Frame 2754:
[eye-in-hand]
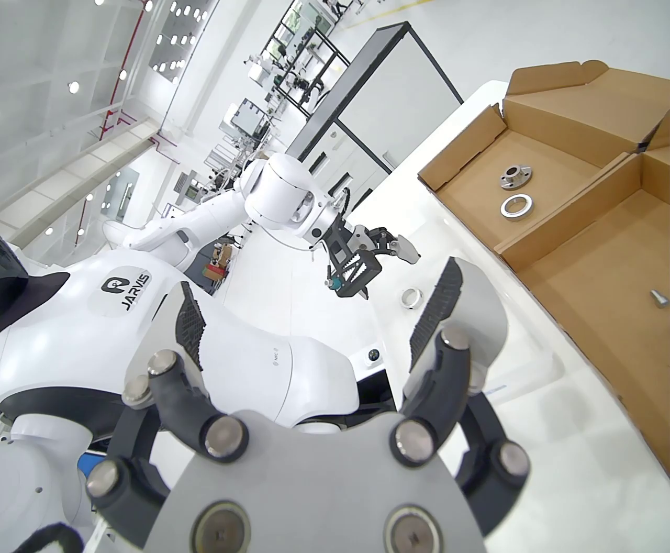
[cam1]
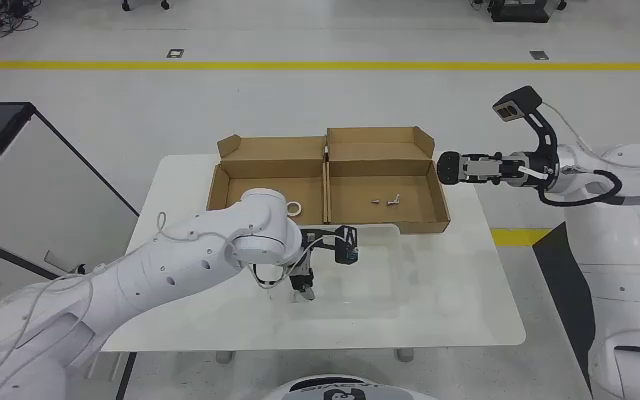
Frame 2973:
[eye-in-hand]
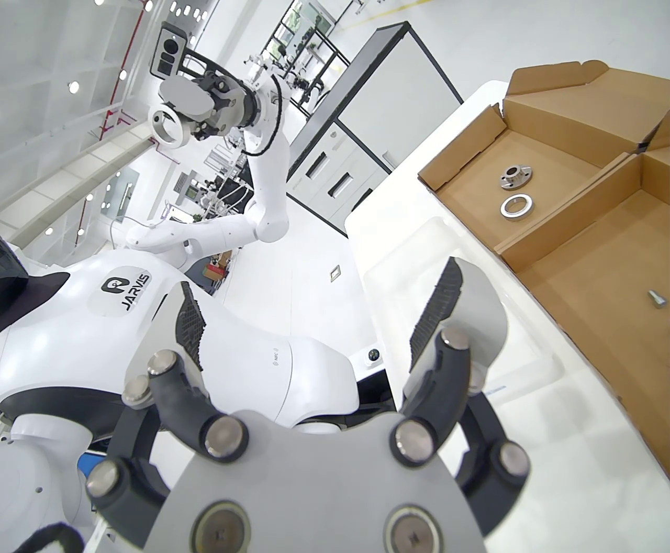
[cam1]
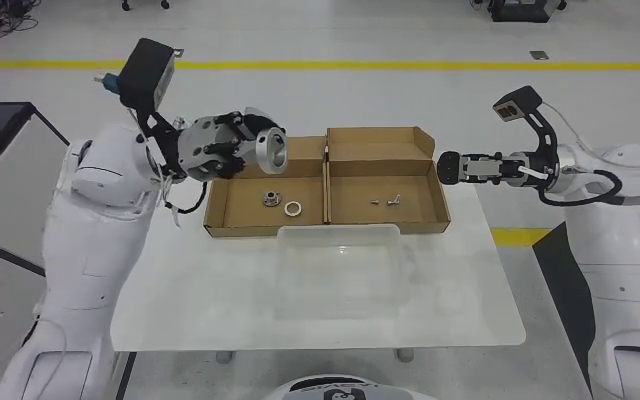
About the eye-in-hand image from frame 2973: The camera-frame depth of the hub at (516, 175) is 45 centimetres.
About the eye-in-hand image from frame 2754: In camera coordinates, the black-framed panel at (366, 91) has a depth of 84 centimetres.
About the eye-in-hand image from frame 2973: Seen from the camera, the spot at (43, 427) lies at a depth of 28 centimetres.
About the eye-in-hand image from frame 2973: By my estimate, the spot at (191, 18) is 412 centimetres from the camera.
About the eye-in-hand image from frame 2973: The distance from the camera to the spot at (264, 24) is 403 centimetres.
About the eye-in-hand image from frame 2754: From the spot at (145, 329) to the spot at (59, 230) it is 642 centimetres.
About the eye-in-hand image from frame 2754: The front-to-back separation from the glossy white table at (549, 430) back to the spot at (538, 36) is 119 centimetres.
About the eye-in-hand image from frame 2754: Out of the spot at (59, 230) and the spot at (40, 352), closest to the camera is the spot at (40, 352).
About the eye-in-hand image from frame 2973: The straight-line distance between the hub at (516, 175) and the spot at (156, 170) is 673 centimetres.
